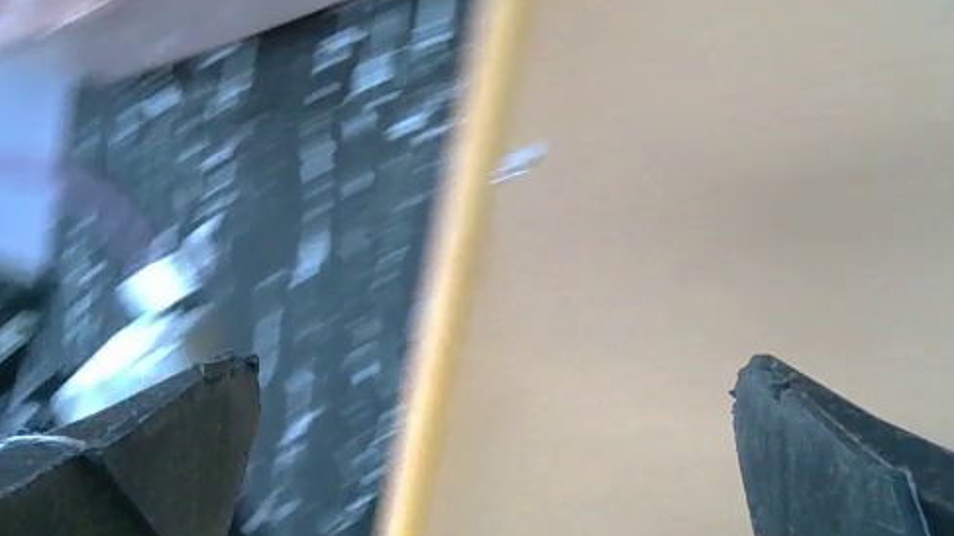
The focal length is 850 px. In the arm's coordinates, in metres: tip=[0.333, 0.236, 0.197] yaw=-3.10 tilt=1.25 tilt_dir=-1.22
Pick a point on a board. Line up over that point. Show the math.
Board: pixel (921, 140)
Spot straight below the gripper: (862, 426)
Error right in the picture ≈ 0.031 m
Error up in the picture ≈ 0.091 m
Picture right, in the arm's axes = (cos(yaw), sin(yaw)) = (cos(-3.10), sin(-3.10)) = (-0.999, -0.042)
Picture up, in the arm's axes = (-sin(yaw), cos(yaw)) = (0.042, -0.999)
Move = error right × picture right + error up × picture up = 0.031 × (-0.999, -0.042) + 0.091 × (0.042, -0.999) = (-0.027, -0.092) m
New position = tip + move = (0.333, 0.236) + (-0.027, -0.092) = (0.306, 0.144) m
Distance to move = √((-0.027)² + (-0.092)²) = 0.096 m
Lined up already (within 0.02 m)? 0.096 ≥ 0.02, so no
